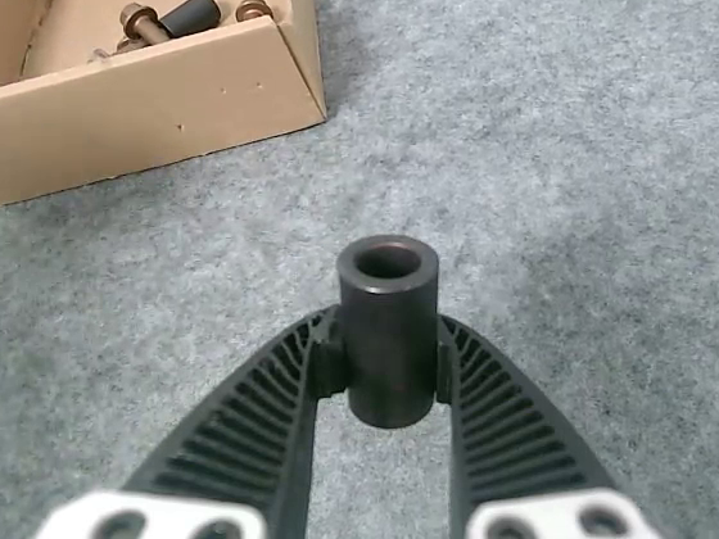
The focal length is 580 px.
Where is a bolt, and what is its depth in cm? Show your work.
Position in the image: (252, 7)
Endpoints: (236, 9), (269, 6)
Size in the image = √((269 − 236)² + (9 − 6)²) = 33 px
Real size ≈ 1.8 cm
Depth = focal length × real size ÷ size in the image = 580 × 1.8 ÷ 33 = 31.6 cm
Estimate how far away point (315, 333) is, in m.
0.121
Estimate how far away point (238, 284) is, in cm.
26.3
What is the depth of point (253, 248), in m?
0.271
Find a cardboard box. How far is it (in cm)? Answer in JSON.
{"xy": [81, 121], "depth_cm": 26.9}
